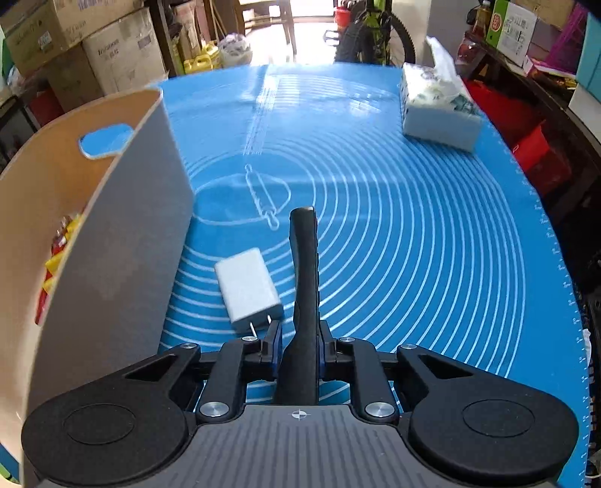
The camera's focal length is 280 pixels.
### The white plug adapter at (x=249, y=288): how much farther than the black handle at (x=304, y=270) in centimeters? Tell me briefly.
That's about 2.8 centimeters.

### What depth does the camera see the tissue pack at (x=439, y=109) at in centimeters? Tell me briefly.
Its depth is about 24.0 centimeters.

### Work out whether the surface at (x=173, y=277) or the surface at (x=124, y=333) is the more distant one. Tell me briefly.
The surface at (x=173, y=277), it's more distant.

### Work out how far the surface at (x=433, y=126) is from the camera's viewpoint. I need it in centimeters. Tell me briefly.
Approximately 26.0 centimeters.

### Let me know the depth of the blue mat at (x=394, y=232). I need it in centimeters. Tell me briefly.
22.1 centimeters or so.

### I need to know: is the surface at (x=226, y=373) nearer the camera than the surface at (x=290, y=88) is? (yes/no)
yes

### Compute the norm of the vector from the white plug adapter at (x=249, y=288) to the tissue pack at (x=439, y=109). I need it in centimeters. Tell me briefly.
Best guess: 26.3 centimeters.

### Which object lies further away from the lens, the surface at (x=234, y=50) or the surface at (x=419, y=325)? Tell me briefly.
That's the surface at (x=234, y=50).

